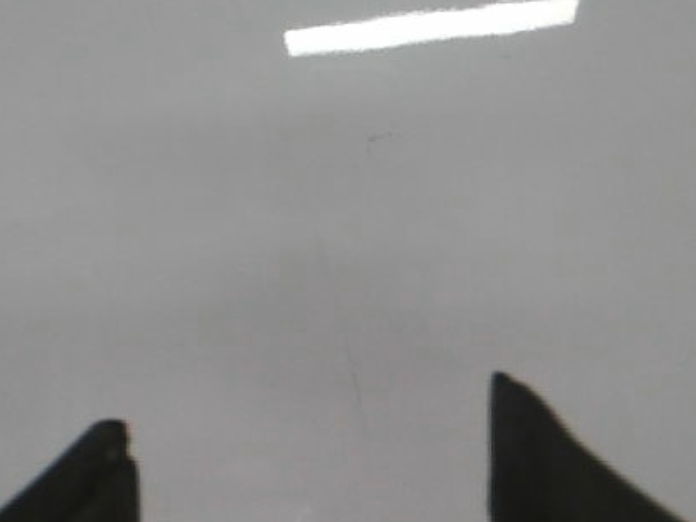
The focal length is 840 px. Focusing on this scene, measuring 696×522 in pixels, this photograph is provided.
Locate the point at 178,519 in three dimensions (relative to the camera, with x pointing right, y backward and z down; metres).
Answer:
(-0.068, -0.336, 0.103)

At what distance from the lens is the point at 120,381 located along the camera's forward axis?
0.329 meters

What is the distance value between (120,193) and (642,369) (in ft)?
0.677

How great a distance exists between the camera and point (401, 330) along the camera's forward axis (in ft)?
1.050

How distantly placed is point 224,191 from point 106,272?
2.23 inches

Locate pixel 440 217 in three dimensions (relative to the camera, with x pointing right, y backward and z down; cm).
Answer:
(3.4, -31.3, -1.6)

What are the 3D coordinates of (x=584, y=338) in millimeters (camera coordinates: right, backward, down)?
(87, -318, 29)

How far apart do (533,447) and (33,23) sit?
27.4 centimetres

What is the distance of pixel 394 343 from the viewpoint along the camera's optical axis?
1.053 ft

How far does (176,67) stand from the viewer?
12.17 inches

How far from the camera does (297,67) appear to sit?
0.307m

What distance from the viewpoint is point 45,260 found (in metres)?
0.323

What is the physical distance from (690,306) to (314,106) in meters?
0.155

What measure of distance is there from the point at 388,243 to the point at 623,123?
0.094 metres

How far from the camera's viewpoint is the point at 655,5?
0.985ft

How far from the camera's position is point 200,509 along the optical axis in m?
0.335

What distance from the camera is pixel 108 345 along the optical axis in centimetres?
32.7

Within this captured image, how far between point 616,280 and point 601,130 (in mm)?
55
